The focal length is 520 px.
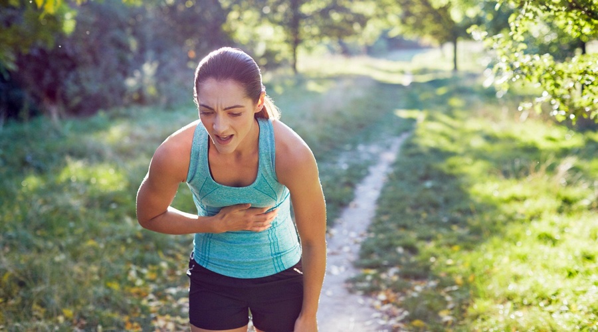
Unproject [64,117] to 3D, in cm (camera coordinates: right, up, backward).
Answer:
(-620, 127, -1384)

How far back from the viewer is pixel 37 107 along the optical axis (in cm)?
1418

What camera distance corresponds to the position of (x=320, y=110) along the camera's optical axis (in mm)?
15438

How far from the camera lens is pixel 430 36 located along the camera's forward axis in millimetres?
34938

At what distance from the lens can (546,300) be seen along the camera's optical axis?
14.5 ft

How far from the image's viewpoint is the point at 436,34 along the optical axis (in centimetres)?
3366

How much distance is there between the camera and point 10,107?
13.8 m

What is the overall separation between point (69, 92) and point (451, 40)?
81.6 feet

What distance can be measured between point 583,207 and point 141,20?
1538cm

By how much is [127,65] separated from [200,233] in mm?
15557

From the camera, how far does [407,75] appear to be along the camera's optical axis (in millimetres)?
35531

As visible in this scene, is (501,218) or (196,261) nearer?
(196,261)

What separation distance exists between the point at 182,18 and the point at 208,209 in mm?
22764

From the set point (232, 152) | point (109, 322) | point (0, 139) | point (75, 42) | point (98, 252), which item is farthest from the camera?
point (75, 42)

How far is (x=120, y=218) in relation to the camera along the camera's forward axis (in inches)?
269

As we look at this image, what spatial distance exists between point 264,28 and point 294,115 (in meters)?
18.5

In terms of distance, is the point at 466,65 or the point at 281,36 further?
the point at 466,65

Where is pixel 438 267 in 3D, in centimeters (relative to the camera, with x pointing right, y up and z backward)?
(153, -111, -575)

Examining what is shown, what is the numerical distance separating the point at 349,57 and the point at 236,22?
16360mm

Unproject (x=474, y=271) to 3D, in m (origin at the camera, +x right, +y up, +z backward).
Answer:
(1.81, -1.10, -5.43)

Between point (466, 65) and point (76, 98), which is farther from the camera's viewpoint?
point (466, 65)

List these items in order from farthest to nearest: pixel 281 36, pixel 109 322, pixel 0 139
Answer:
pixel 281 36 > pixel 0 139 > pixel 109 322

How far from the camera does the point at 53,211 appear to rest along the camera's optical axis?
255 inches
